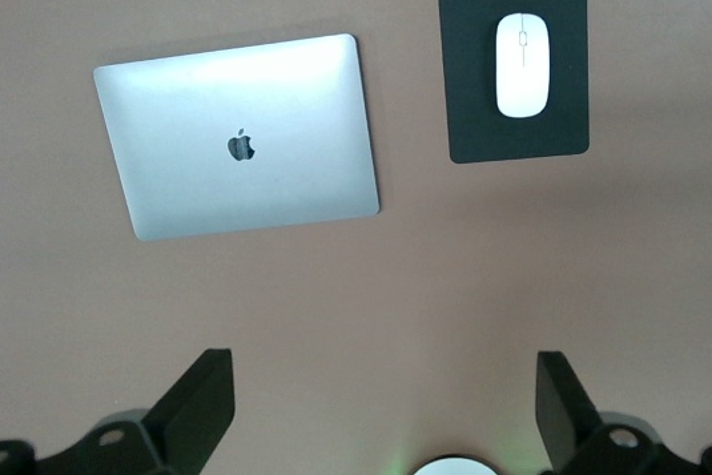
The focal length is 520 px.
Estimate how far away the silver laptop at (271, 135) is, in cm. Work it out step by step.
True span ≈ 30.5 cm
Edge pixels: (114, 157), (366, 123)
Span in pixels = √((366 − 114)² + (157 − 123)²) = 254 px
Distance from the camera = focal length × true span / span in pixels = 520 × 30.5 / 254 = 62.4 cm
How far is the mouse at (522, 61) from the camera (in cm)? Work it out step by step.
True span ≈ 11.2 cm
Edge pixels: (522, 13), (522, 117)
Span in pixels = 117 − 13 = 104 px
Distance from the camera = focal length × true span / span in pixels = 520 × 11.2 / 104 = 56.0 cm
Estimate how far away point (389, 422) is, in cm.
69.7
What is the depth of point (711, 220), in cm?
62.8
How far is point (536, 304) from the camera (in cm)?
65.5
